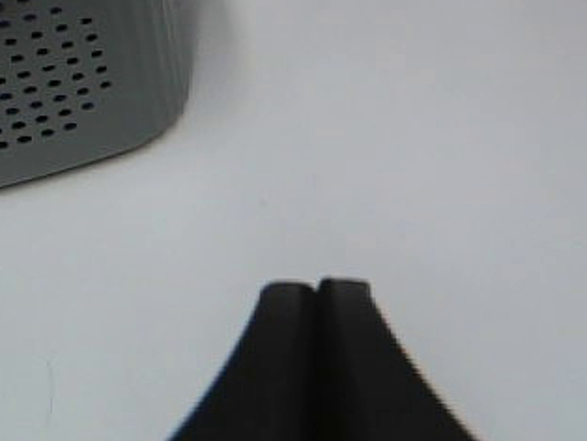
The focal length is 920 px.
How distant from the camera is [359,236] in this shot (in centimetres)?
39.2

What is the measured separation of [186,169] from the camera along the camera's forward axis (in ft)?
1.366

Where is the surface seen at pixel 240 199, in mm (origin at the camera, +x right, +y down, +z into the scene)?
(-23, -9, 406)

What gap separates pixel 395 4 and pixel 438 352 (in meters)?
0.191

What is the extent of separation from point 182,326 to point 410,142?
13.0 cm

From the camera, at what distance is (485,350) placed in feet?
1.184

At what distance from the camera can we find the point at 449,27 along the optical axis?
0.455 meters

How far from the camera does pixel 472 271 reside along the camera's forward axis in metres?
0.380

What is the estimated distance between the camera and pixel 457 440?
8.4 centimetres

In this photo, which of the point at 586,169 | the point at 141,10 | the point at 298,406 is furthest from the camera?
the point at 586,169

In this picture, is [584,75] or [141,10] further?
[584,75]

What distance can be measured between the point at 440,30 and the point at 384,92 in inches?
1.98

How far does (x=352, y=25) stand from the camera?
0.459m

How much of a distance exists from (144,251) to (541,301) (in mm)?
163

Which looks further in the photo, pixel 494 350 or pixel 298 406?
pixel 494 350

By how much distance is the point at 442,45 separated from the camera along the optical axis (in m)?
0.449

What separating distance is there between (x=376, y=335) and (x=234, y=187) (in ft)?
1.017

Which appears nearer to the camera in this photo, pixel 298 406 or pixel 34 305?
pixel 298 406

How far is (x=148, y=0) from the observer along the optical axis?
13.86 inches

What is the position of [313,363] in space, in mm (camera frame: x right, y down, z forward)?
(2, 15, 98)

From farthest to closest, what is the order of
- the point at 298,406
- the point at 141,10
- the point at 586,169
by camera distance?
the point at 586,169
the point at 141,10
the point at 298,406

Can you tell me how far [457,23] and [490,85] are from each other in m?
0.044

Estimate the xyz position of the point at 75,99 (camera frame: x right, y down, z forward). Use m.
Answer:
(-0.089, -0.049, 0.378)
